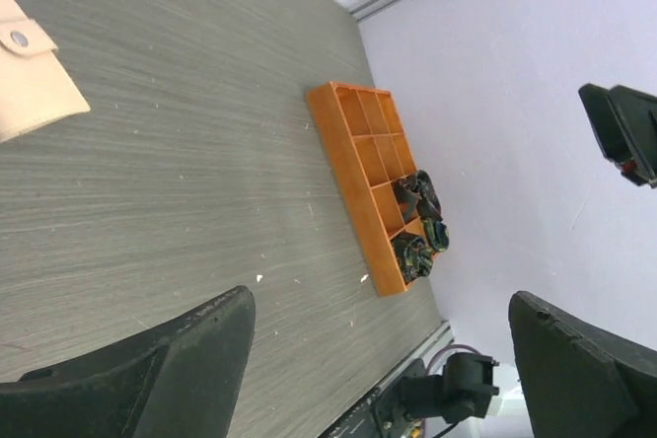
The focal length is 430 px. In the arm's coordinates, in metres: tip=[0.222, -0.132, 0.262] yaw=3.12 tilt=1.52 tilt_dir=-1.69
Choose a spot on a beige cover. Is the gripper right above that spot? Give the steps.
Beige cover: pixel (25, 94)
Where the gripper would land: (12, 385)
Error right in the picture ≈ -0.078 m (as if seen from straight overhead; perspective puts the point's pixel right of the landing spot)
Error up in the picture ≈ 0.162 m
Picture right, in the arm's axes = (cos(yaw), sin(yaw)) = (cos(3.12), sin(3.12)) = (-1.000, 0.022)
Picture up, in the arm's axes = (-sin(yaw), cos(yaw)) = (-0.022, -1.000)
Move = error right * picture right + error up * picture up = -0.078 * (-1.000, 0.022) + 0.162 * (-0.022, -1.000) = (0.074, -0.164) m
Goal = tip + move = (0.222, -0.132) + (0.074, -0.164) = (0.296, -0.296) m
Length of the move = sqrt(0.074^2 + (-0.164)^2) = 0.180 m
Lined up (within 0.02 m)? 0.180 >= 0.02, so no
